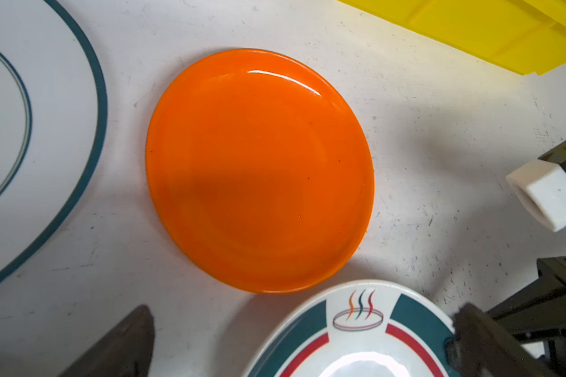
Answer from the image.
The answer for where the orange plate at pixel [260, 174] is vertically in the image relative to the green-rimmed plate at pixel [351, 361] is up.
If the robot picked up the green-rimmed plate at pixel [351, 361], it would carry it to the orange plate at pixel [260, 174] by moving it to the left in the frame.
